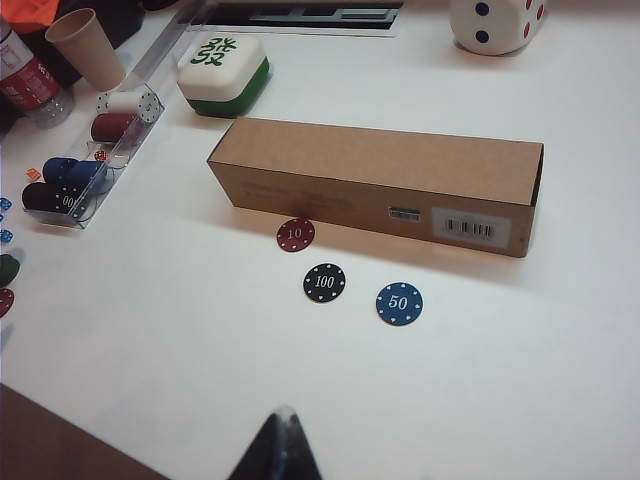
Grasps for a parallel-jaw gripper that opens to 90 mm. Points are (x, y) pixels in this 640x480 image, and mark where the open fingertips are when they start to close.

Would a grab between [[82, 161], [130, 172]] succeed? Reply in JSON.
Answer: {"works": true}

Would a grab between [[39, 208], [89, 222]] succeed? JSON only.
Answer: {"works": false, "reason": "off_balance"}

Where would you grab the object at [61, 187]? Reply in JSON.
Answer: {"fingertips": [[78, 153], [132, 157]]}

